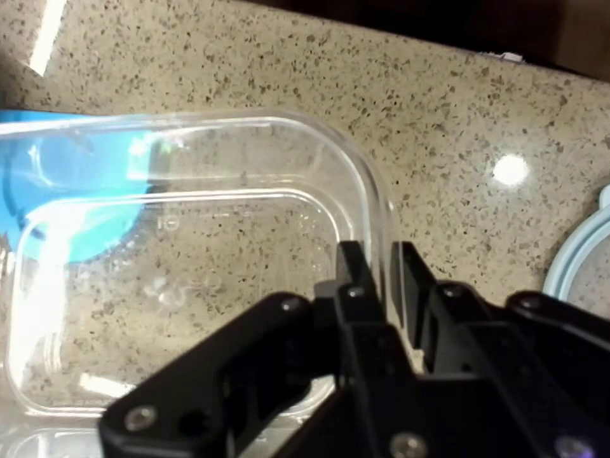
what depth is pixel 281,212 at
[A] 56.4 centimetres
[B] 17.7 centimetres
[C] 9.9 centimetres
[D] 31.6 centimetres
[D] 31.6 centimetres
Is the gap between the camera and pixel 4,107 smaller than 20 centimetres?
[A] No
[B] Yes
[A] No
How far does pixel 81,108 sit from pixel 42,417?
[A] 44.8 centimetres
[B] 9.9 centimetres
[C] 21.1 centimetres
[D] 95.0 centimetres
[C] 21.1 centimetres
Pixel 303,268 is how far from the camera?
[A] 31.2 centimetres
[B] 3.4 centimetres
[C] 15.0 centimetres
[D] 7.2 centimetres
[A] 31.2 centimetres
